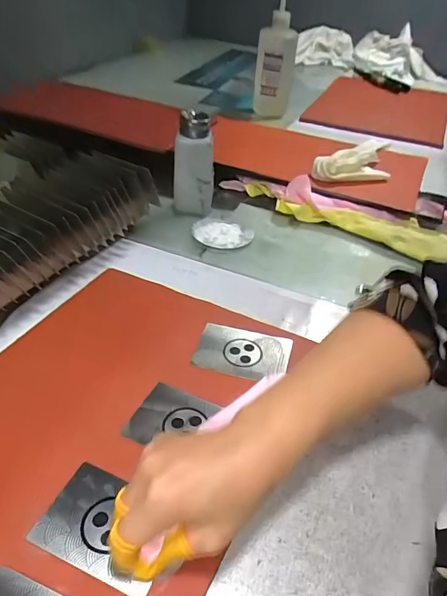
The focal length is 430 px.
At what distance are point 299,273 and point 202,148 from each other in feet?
0.691

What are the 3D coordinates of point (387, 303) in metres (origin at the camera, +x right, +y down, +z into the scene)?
(0.124, 0.005, 0.327)

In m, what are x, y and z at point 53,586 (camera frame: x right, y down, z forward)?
(-0.103, 0.175, 0.242)

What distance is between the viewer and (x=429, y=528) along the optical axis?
0.294m

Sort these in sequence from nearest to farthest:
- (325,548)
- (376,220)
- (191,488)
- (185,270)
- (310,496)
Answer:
(191,488) < (325,548) < (310,496) < (185,270) < (376,220)

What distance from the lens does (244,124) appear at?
89.0 cm

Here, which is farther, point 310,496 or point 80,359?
point 80,359

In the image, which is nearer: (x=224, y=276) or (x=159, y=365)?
(x=159, y=365)

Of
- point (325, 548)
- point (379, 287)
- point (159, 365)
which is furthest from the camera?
point (159, 365)

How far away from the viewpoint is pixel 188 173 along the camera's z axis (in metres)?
0.603

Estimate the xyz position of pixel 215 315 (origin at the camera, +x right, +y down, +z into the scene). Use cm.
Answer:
(-0.9, 2.0, 45.3)

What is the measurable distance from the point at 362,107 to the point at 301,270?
2.365 ft

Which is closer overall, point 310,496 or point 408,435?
point 310,496

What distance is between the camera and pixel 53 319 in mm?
437

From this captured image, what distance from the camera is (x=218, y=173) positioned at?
0.718 m

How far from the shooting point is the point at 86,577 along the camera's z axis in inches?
9.73

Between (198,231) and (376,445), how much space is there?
37.3 centimetres

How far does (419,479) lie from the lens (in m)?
0.325

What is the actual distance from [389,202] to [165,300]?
0.424m

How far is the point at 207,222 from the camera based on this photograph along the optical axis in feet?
2.066

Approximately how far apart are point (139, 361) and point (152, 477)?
0.169 meters

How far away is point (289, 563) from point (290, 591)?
0.017 m

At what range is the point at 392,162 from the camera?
2.514ft
